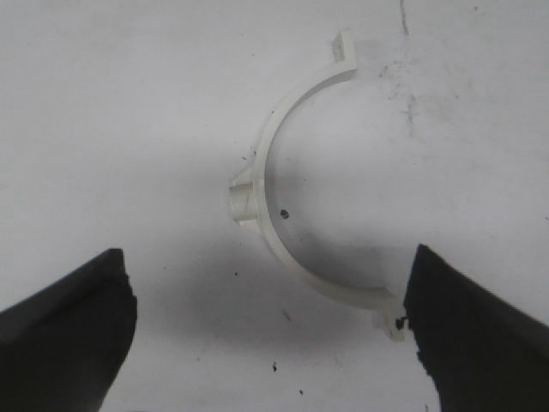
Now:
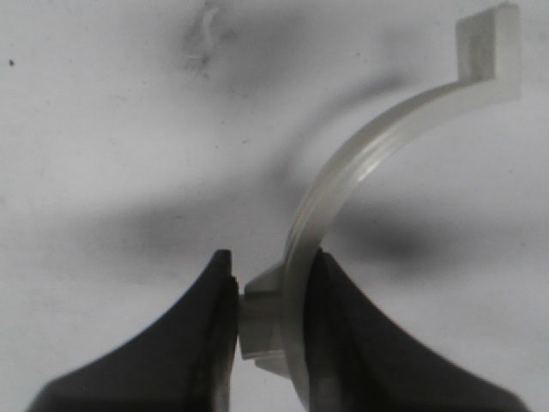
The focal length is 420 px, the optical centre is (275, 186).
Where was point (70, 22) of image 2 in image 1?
out of view
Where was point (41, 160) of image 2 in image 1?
[500, 63]
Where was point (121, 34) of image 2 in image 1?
out of view
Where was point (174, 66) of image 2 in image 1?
out of view
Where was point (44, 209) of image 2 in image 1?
[495, 96]
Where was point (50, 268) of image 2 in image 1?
[491, 139]
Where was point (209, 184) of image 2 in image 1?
out of view
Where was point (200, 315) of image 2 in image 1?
on the gripper
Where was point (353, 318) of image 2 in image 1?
on the gripper
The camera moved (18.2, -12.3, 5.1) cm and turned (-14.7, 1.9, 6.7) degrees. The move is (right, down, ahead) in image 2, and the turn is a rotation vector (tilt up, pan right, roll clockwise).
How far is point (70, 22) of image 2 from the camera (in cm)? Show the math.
Match in image 1: out of view, so can't triangulate
Depth ≈ 14.2 cm
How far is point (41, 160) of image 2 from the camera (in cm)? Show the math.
Match in image 1: (500, 63)
Lens distortion: small
With the camera's turn undone = (500, 63) rotated by (14.7, -1.9, -6.7) degrees = (485, -92)
Shift in x = 485 - 41 = 444 px
Pixels from centre = 485 - 275 = 210 px
Depth = (focal length · move right - pixels from centre · move ahead) / shift = (420 · 18.2 - 210 · 5.1) / 444 = (7644 - 1071) / 444 = 6573 / 444 = 14.8 cm
